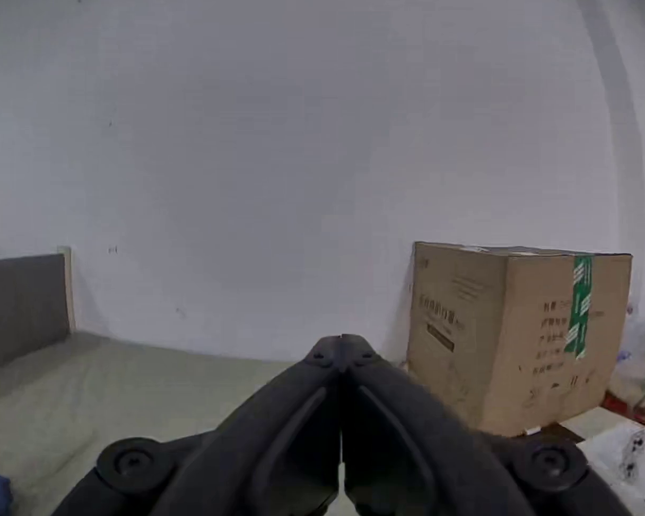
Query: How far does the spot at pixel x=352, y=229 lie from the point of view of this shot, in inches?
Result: 45.7 in or so.
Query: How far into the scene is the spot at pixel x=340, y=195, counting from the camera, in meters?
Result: Somewhere near 1.144 m.
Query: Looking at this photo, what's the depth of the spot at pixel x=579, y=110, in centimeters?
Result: The depth is 115.0 cm.
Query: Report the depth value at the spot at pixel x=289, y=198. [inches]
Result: Close to 44.6 in.
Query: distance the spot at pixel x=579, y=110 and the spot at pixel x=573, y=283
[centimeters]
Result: 135.4 cm or so.
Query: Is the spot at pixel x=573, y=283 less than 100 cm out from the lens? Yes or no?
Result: Yes
